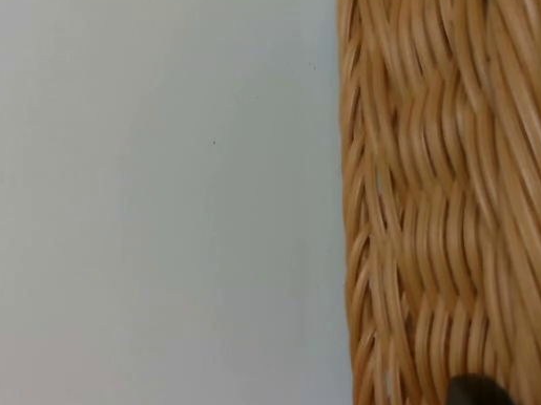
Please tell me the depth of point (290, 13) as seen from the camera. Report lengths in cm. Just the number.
31.1
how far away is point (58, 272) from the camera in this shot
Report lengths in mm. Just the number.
235
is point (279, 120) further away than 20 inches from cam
No.
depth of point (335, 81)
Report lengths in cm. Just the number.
31.8
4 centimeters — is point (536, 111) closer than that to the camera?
No.
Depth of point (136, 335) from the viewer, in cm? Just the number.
24.6
